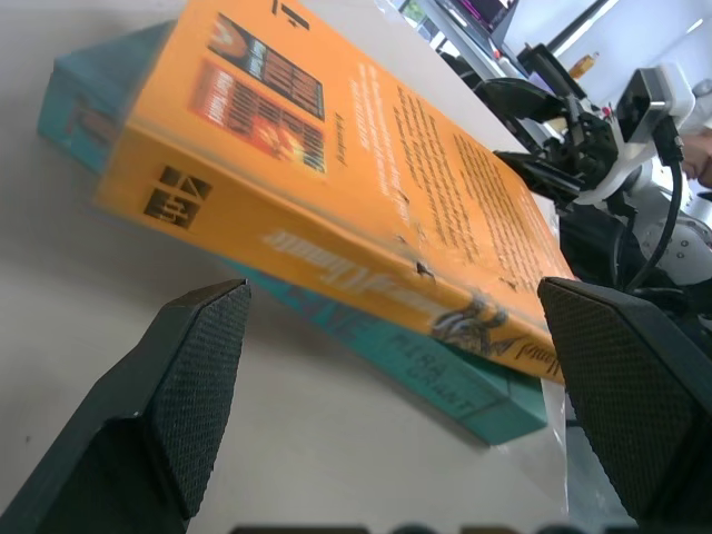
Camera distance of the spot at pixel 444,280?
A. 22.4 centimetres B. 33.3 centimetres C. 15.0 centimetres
C
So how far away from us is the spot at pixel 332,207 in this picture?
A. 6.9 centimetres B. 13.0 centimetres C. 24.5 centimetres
B
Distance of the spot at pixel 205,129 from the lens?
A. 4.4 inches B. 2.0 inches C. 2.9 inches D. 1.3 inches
A
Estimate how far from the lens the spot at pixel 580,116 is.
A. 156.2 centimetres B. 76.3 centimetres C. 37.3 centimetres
C
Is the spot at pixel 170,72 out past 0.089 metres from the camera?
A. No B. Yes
B
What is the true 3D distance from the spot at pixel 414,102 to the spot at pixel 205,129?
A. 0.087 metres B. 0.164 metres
B
